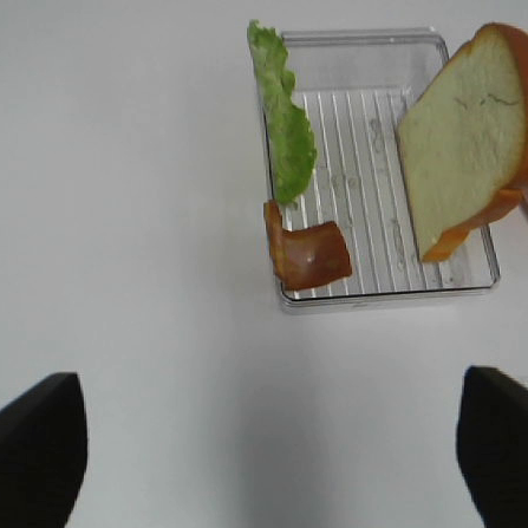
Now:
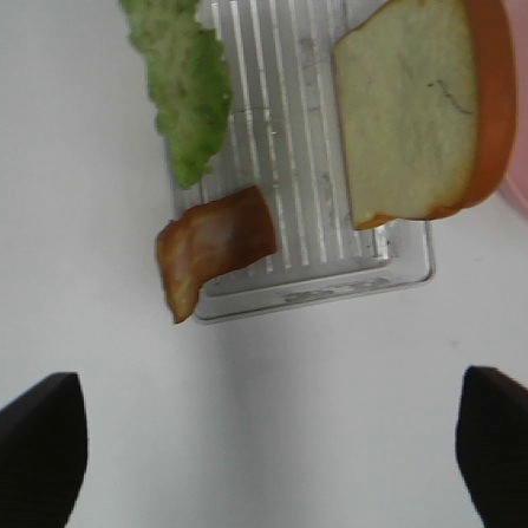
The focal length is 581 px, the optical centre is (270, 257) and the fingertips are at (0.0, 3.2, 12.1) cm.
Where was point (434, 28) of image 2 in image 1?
[481, 63]
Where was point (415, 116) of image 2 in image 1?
[471, 132]
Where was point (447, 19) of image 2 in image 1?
[490, 51]
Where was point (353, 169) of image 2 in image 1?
[418, 208]
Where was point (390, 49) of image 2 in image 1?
[446, 97]
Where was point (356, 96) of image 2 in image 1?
[418, 150]
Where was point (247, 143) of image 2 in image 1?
[327, 190]
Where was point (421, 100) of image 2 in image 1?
[476, 117]
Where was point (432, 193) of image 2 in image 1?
[492, 181]
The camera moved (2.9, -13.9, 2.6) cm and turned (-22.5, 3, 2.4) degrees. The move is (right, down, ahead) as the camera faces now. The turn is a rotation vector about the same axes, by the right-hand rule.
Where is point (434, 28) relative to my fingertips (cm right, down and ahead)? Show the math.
Match in image 1: (481, 63)
Lens distortion: small
Without the rotation = (481, 63) rotated by (22.5, -3, -2.4) degrees = (480, -251)
Disparity in y = -251 - 28 = -279 px
Pixels from centre = -251 - 257 = -508 px
Depth = (focal length * move down - pixels from centre * move ahead) / disparity = (581 * (-13.9) - (-508) * 2.6) / (-279) = (-8075.9 - (-1320.8)) / (-279) = -6755.1 / (-279) = 24.2 cm
Right of the camera ≈ 6.7 cm
Down from the camera ≈ -9.4 cm
Offset = (right, down, depth) - fingertips = (6.7, -9.4, 24.2) - (0.0, 3.2, 12.1) = (6.7, -12.6, 12.1) cm
Between the fingers? no
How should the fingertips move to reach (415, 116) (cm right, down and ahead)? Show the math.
Match in image 1: (471, 132)
Lens distortion: small
Without the rotation = (471, 132) rotated by (22.5, -3, -2.4) degrees = (460, -149)
Disparity in y = -149 - 116 = -265 px
Pixels from centre = -149 - 257 = -406 px
Depth = (focal length * move down - pixels from centre * move ahead) / disparity = (581 * (-13.9) - (-406) * 2.6) / (-265) = (-8075.9 - (-1055.6)) / (-265) = -7020.3 / (-265) = 26.5 cm
Right of the camera = (x - centre x) * depth / focal length = (415 - 270) * 26.5 / 581 = 6.6 cm
Down from the camera = (y - centre y) * depth / focal length = (116 - 257) * 26.5 / 581 = -6.4 cm
Offset = (right, down, depth) - fingertips = (6.6, -6.4, 26.5) - (0.0, 3.2, 12.1) = (6.6, -9.6, 14.4) cm
Between the fingers? no
